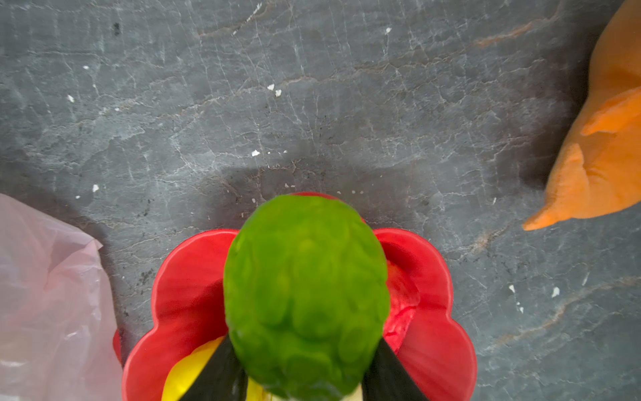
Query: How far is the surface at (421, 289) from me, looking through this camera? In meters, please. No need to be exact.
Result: About 0.18 m.
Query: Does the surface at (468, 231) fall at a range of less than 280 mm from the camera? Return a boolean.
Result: True
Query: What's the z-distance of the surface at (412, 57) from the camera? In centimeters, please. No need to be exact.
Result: About 20 cm.
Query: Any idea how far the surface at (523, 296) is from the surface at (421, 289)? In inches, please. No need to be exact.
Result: About 5 in.
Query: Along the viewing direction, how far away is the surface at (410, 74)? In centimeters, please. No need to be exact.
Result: About 20 cm.
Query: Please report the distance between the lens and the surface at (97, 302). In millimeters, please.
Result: About 182 mm.
